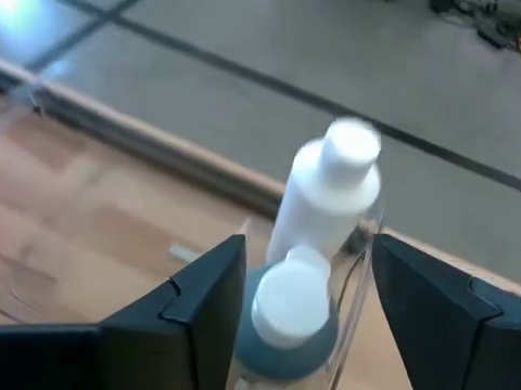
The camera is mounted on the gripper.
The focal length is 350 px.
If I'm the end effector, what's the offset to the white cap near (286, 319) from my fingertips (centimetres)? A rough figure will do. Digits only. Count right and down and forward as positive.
[-1, +4, +1]
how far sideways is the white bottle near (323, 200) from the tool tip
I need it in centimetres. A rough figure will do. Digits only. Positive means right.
+1
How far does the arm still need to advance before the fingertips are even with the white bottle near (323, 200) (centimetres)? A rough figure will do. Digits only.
7
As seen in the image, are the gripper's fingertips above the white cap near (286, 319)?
yes
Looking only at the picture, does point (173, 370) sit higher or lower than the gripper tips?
lower
